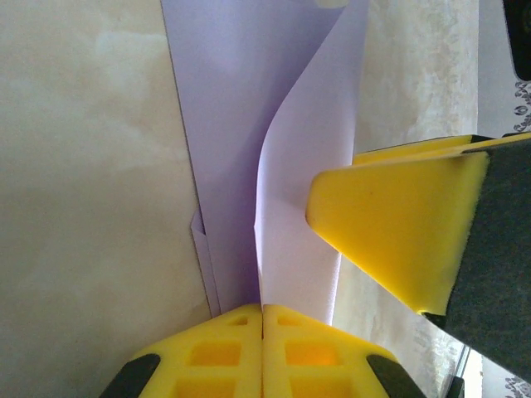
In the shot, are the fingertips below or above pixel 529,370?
Above.
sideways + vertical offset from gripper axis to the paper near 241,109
0.006 m left and 0.054 m up.
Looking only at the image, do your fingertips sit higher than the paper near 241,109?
No.
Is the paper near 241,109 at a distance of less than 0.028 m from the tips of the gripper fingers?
No.
